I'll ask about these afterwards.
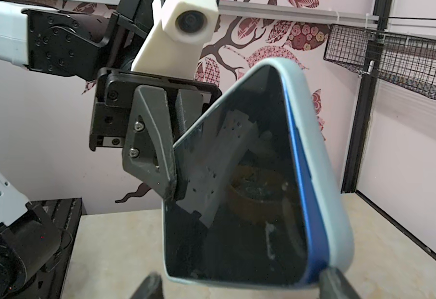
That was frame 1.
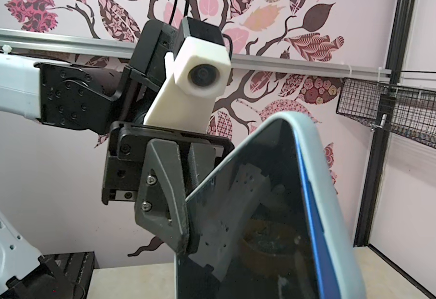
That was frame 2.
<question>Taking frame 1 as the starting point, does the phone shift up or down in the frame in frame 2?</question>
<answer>down</answer>
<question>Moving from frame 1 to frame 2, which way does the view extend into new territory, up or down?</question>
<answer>up</answer>
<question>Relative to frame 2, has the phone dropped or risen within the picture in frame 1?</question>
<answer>risen</answer>
